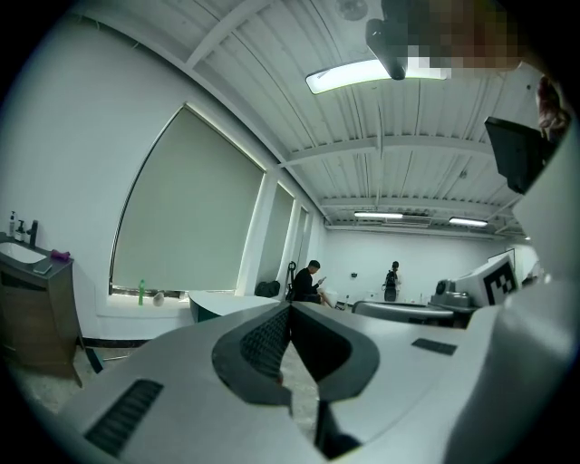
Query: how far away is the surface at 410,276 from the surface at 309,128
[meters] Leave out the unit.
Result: 4.674
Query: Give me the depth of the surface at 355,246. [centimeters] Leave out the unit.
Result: 429.4
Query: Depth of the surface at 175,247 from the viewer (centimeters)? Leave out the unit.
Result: 122.3
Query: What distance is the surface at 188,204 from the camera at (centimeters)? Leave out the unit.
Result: 132.2
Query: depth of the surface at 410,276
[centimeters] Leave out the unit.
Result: 321.9
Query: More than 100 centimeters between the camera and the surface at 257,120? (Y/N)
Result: Y
